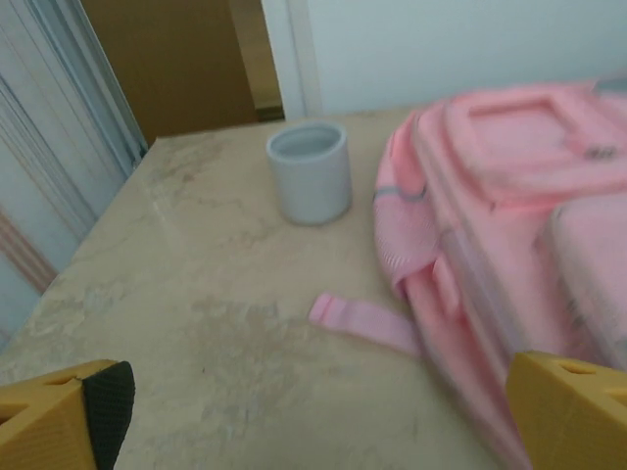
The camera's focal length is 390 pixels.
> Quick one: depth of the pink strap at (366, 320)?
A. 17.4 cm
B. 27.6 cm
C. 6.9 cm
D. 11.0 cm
B. 27.6 cm
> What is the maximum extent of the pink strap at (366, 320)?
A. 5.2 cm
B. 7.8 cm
B. 7.8 cm
